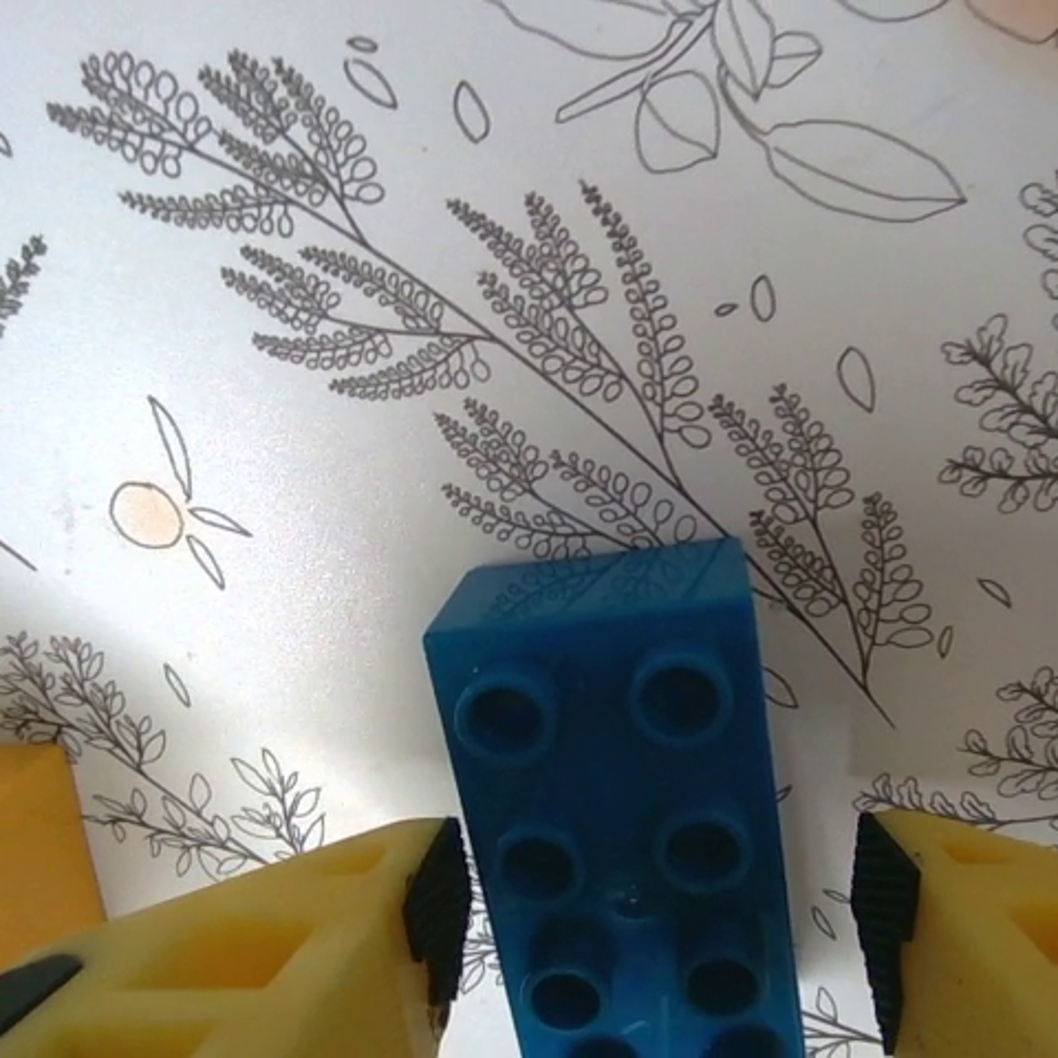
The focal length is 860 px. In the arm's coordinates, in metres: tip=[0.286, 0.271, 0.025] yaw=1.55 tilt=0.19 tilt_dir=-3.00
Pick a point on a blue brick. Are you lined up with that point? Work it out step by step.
Blue brick: pixel (605, 750)
Spot straight below the gripper: (663, 856)
Offset right in the picture ≈ -0.005 m
Offset up in the picture ≈ 0.015 m
Picture right, in the arm's axes = (cos(yaw), sin(yaw)) = (cos(1.55), sin(1.55)) = (0.021, 1.000)
Picture up, in the arm's axes = (-sin(yaw), cos(yaw)) = (-1.000, 0.021)
Move = offset right · picture right + offset up · picture up = -0.005 · (0.021, 1.000) + 0.015 · (-1.000, 0.021) = (-0.015, -0.005) m
New position = tip + move = (0.286, 0.271) + (-0.015, -0.005) = (0.271, 0.266) m
Length of the move = √((-0.015)² + (-0.005)²) = 0.016 m
Lined up (within 0.02 m)? 0.016 < 0.02, so yes
